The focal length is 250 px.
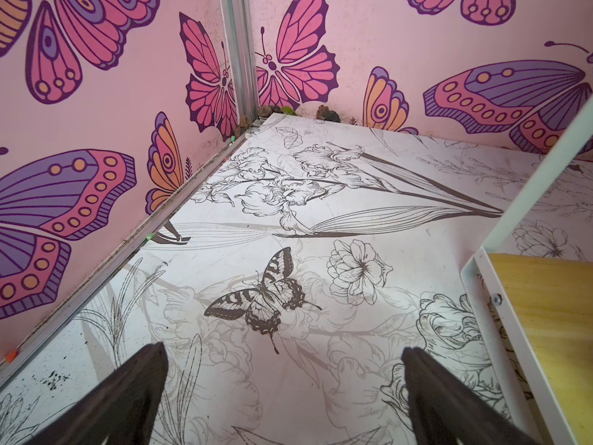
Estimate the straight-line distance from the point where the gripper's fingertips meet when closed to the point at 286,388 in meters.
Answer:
0.088

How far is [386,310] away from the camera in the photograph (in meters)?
0.201

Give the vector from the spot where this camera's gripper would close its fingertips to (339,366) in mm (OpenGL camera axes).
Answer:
(34, -44, -79)

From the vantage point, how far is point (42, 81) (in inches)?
7.83

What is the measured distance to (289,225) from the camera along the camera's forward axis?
10.33 inches

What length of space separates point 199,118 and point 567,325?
443 millimetres

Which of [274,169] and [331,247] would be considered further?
[274,169]

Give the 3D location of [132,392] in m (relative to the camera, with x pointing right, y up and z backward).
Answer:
(-0.048, -0.046, -0.071)

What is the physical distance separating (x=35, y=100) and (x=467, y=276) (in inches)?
15.24

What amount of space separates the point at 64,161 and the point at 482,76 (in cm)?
49.8

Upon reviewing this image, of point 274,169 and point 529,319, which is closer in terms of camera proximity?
point 529,319

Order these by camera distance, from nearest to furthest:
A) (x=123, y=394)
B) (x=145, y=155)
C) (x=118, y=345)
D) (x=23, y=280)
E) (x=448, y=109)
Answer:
(x=123, y=394)
(x=118, y=345)
(x=23, y=280)
(x=145, y=155)
(x=448, y=109)

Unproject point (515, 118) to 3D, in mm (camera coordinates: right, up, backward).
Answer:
(296, 132, -352)

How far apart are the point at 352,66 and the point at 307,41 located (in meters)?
0.080

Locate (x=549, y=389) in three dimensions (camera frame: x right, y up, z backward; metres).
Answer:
(0.128, -0.079, -0.134)

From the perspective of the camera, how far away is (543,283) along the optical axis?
17.4 cm

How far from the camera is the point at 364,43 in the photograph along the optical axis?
365mm

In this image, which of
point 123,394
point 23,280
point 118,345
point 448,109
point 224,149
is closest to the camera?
point 123,394

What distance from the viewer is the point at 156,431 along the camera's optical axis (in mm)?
151

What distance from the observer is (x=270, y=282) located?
8.62 inches

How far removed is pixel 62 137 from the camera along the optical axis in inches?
8.74

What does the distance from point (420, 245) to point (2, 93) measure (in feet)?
1.207

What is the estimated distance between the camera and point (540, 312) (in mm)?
161

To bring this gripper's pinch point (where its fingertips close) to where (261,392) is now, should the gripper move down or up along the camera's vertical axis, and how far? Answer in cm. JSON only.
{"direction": "down", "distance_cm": 5.5}

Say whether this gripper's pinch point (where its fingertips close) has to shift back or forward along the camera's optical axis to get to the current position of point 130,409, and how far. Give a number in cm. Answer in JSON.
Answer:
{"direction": "back", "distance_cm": 2.5}

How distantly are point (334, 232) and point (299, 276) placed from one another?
0.060 metres

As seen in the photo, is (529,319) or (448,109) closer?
(529,319)
